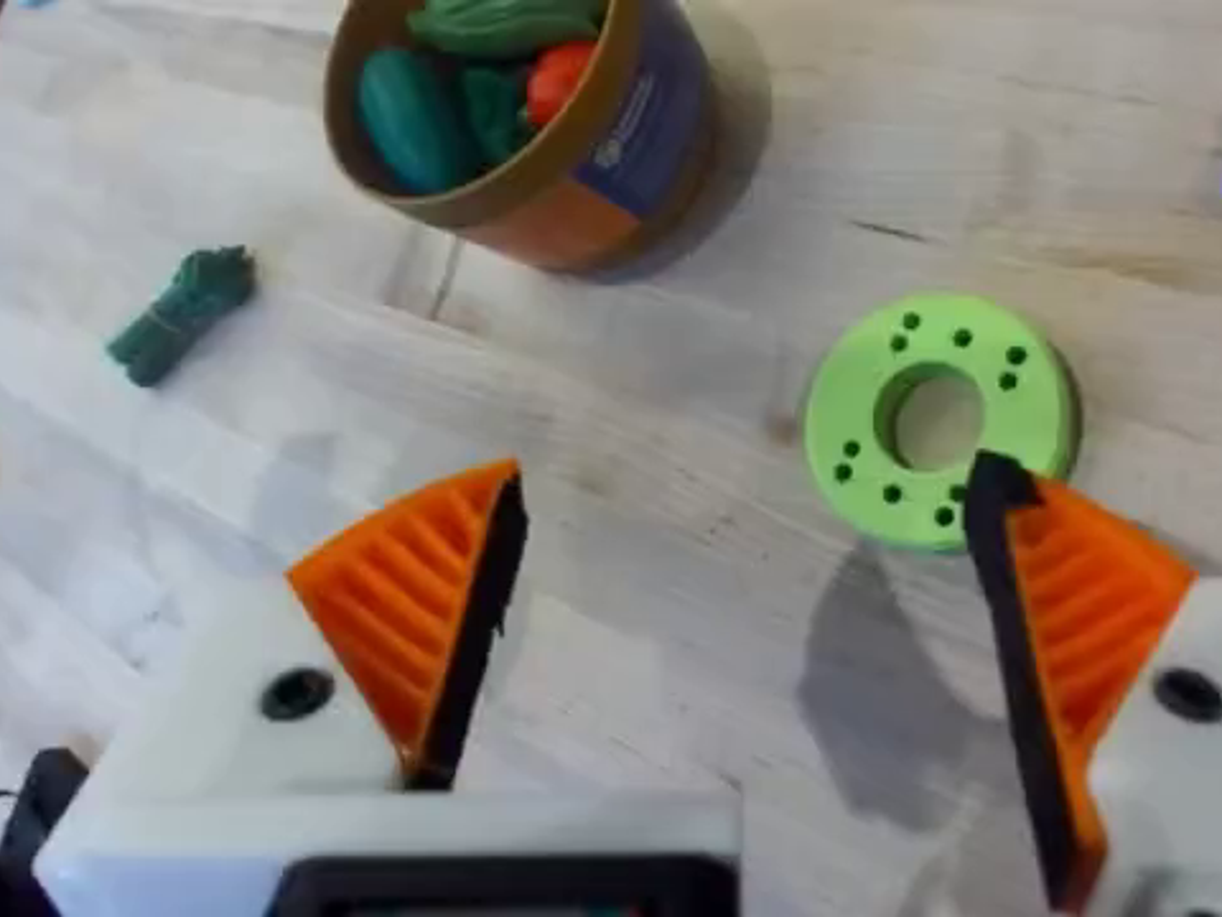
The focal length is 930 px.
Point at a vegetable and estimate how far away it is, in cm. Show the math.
Location: (184, 314)
Endpoints: (126, 368), (245, 250)
Apparent size = √((245 - 126)² + (368 - 250)²) = 168 px
Actual size ≈ 9.8 cm
Distance from the camera = focal length × actual size / apparent size = 930 × 9.8 / 168 = 54.2 cm
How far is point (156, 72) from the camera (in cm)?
61.7
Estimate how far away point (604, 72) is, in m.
0.31
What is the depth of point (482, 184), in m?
0.31
